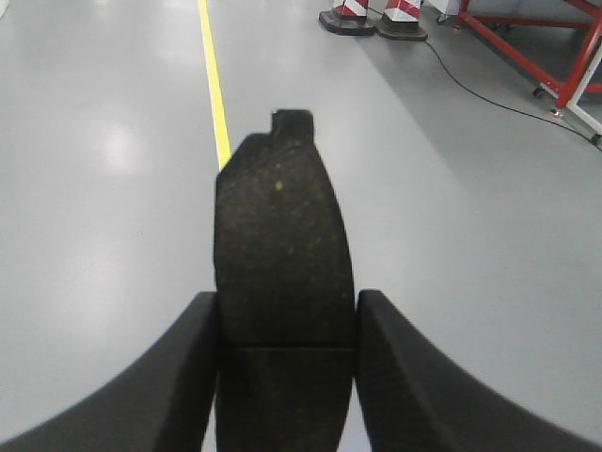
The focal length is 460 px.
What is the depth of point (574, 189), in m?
2.06
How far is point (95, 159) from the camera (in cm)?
185.1
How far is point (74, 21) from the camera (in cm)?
289.1
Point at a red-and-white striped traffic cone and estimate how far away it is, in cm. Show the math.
Pixel: (348, 19)
Opposite edges: (319, 17), (366, 17)
Span in pixels = 366 - 319 = 47 px
True span ≈ 33.5 cm
Distance = focal length × true span / span in pixels = 460 × 33.5 / 47 = 327.9 cm
